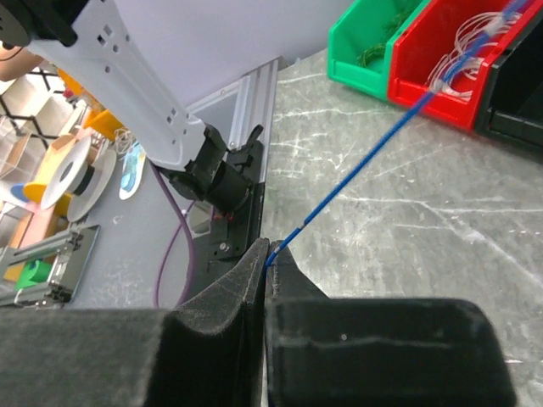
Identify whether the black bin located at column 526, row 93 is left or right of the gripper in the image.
right
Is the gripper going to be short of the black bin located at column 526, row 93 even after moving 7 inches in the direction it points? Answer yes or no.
Yes.
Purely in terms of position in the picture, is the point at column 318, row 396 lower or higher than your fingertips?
Lower.
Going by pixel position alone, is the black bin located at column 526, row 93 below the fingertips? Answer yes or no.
No.
